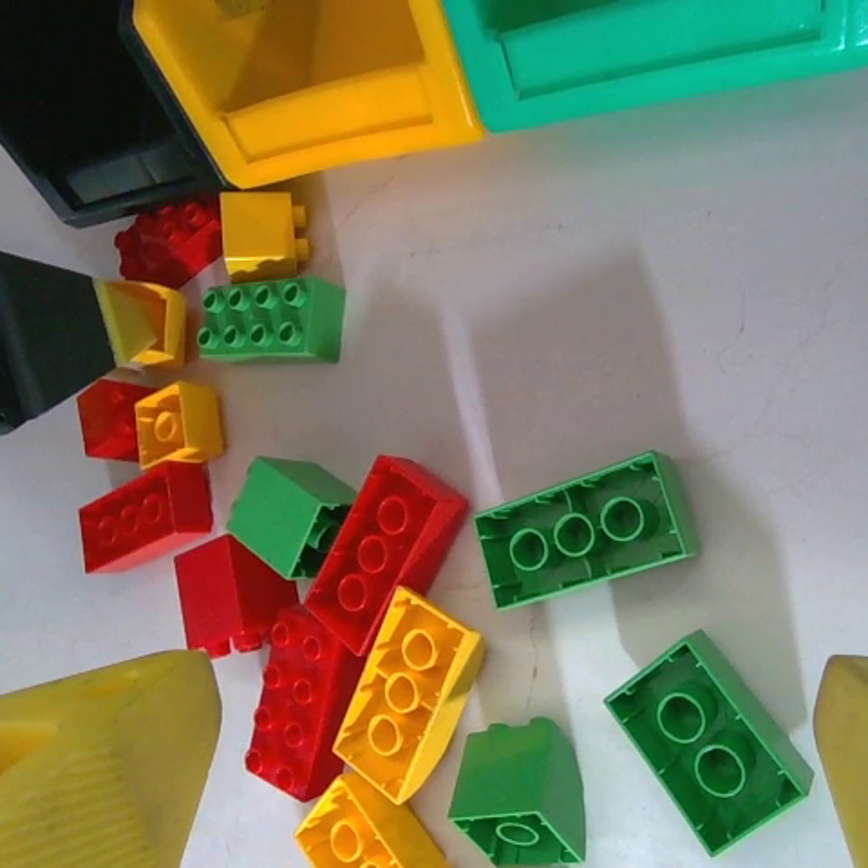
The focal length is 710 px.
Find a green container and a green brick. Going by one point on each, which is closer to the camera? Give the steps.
Green container: at (545, 62), depth ≈ 21.5 cm
Green brick: at (726, 764), depth ≈ 19.1 cm
Compare the depths: 19.1 < 21.5
Closer: green brick
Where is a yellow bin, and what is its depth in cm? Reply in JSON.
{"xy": [241, 67], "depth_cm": 28.4}
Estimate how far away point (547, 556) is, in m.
0.217
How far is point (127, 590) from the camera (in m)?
0.342
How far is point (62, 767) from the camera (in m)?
0.064
